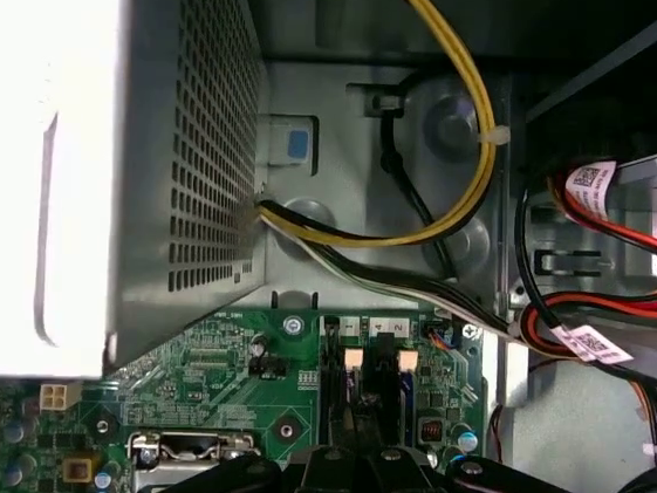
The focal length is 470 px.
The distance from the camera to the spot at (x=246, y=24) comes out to 13.3 cm.
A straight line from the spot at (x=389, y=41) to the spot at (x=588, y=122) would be 8.0 cm long.
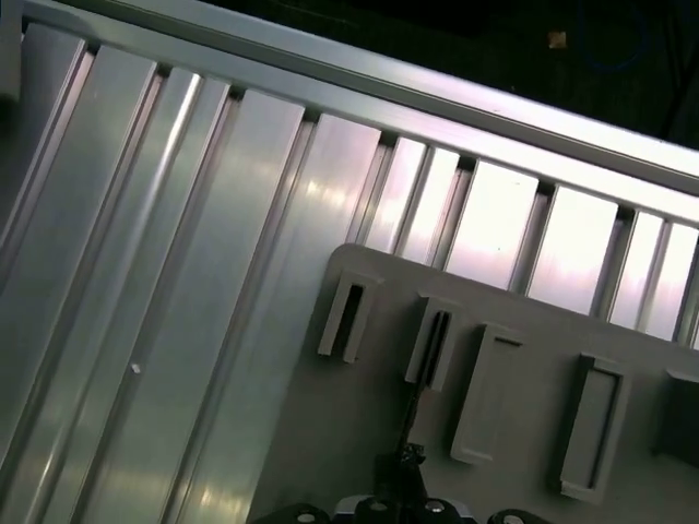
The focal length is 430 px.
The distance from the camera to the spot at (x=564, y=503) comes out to 18.9 cm.
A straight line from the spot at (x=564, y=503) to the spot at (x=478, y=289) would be 10.1 cm long.
